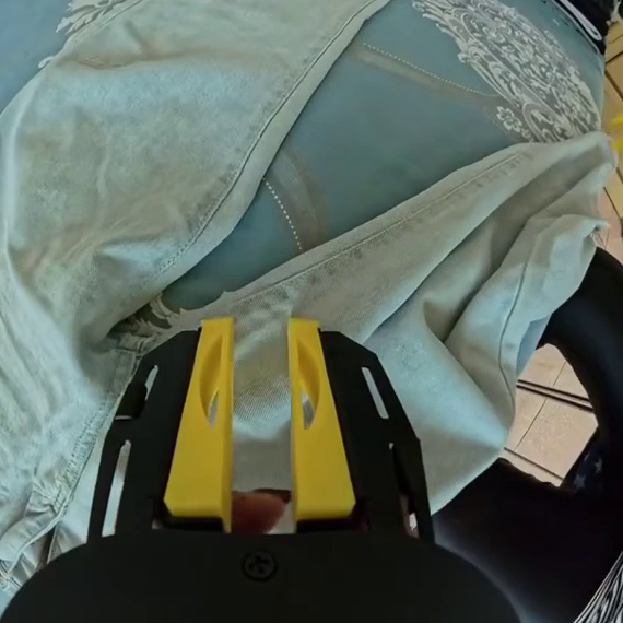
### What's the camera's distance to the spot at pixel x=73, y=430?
About 6 inches.

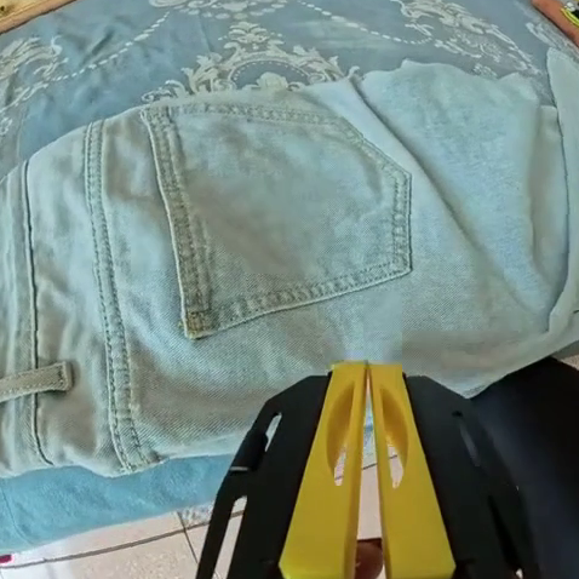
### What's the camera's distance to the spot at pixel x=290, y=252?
About 6 inches.

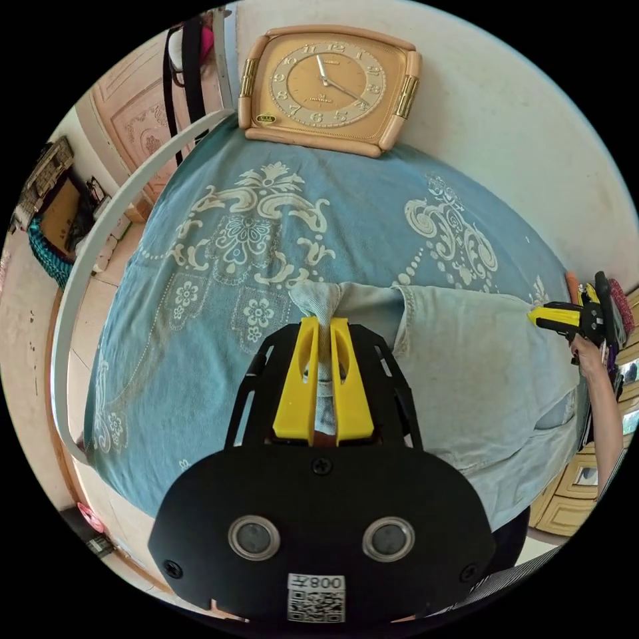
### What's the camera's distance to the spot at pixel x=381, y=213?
About 10 inches.

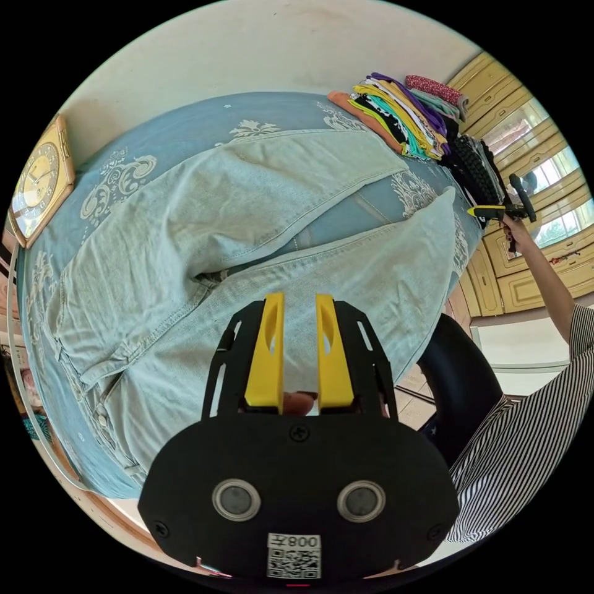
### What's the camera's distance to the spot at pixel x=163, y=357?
About 6 inches.

